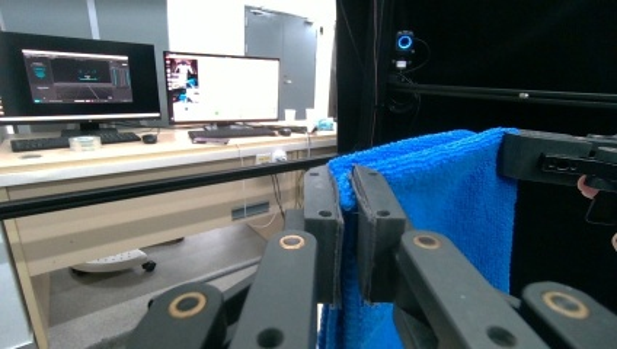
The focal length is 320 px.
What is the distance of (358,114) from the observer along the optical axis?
1478 millimetres

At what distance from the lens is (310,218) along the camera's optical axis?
76 millimetres

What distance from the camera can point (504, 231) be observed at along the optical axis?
188 millimetres

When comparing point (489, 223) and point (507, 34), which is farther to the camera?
point (507, 34)

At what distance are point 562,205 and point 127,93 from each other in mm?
1823

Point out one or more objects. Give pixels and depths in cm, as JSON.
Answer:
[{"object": "keyboard", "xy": [63, 141], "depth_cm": 125.1}]

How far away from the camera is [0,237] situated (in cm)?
103.5

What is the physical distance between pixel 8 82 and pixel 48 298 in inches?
38.47

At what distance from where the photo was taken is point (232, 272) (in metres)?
1.728

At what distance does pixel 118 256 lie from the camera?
1.628 m

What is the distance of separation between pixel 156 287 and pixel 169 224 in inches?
16.55

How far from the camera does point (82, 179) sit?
1122 mm

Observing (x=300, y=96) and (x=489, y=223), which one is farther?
(x=300, y=96)

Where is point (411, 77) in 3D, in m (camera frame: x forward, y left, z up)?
(1.421, -0.460, 0.438)

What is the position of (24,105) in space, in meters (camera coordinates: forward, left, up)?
(1.293, 1.175, 0.286)

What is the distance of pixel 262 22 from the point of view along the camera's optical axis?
13.706 ft

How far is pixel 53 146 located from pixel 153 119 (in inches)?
18.31
